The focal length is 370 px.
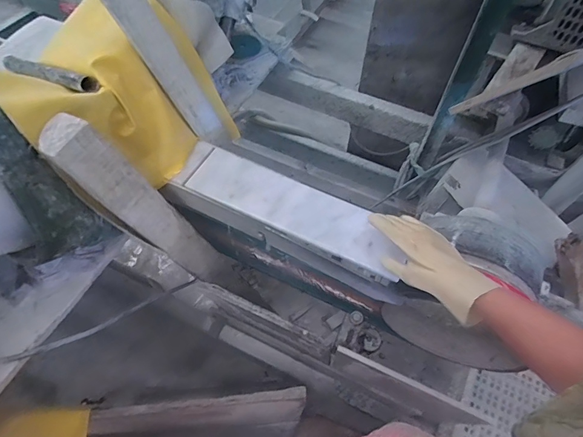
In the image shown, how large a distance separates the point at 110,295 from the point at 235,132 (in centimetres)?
81.3

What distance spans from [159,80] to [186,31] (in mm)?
115

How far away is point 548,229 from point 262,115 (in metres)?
1.130

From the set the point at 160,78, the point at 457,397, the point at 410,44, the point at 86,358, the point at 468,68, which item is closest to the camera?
the point at 160,78

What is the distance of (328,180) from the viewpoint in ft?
5.554

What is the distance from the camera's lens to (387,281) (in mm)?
587

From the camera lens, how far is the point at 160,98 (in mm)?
642

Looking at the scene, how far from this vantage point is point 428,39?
1.230 m

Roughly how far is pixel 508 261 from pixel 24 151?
761 mm

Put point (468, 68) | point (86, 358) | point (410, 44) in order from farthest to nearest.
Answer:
1. point (86, 358)
2. point (410, 44)
3. point (468, 68)

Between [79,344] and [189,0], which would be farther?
[79,344]

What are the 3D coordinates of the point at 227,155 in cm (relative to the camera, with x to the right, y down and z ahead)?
(-11.8, -11.9, 70.4)

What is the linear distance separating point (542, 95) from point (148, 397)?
59.28 inches

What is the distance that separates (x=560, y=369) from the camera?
1.213 feet

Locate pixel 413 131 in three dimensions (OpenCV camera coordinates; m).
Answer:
(0.397, -0.285, 1.188)

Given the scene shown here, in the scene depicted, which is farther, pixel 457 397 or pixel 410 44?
pixel 410 44

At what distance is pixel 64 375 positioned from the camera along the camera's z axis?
4.408 ft

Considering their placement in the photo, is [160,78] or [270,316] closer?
[160,78]

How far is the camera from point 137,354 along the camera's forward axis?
1372mm

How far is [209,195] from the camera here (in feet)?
2.178

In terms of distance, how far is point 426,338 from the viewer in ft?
2.626

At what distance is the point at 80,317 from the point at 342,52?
1980mm

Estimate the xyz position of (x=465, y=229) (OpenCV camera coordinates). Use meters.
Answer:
(0.320, 0.019, 0.667)
